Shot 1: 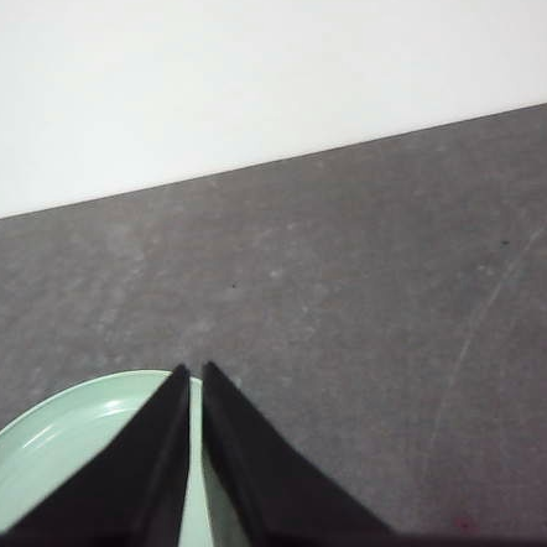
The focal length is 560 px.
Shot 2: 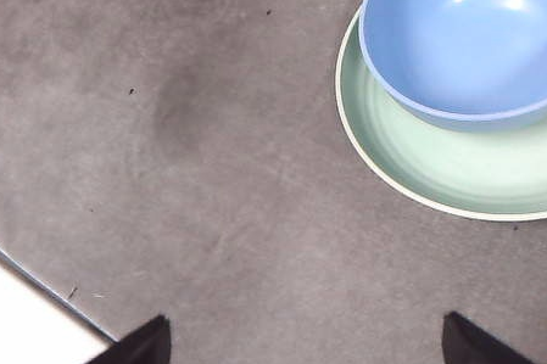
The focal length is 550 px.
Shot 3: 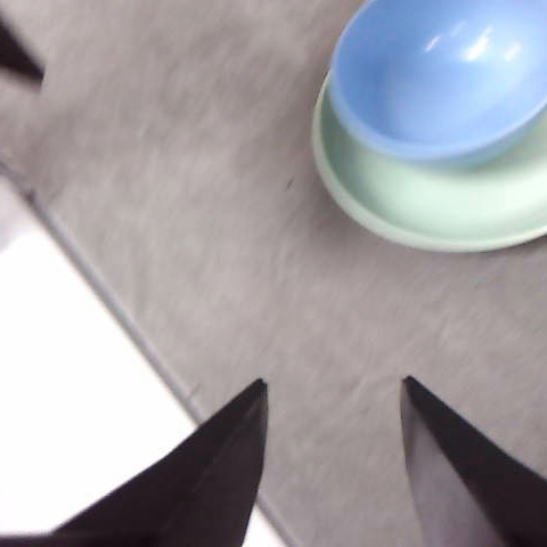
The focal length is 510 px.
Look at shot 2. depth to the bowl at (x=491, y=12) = 35.9 cm.
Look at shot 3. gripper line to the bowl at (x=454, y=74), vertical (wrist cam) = 7.0 cm up.
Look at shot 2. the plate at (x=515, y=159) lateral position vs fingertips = 12.1 cm right.
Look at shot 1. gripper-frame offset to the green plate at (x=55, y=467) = 9.3 cm left, then 20.1 cm down, then 19.3 cm forward.
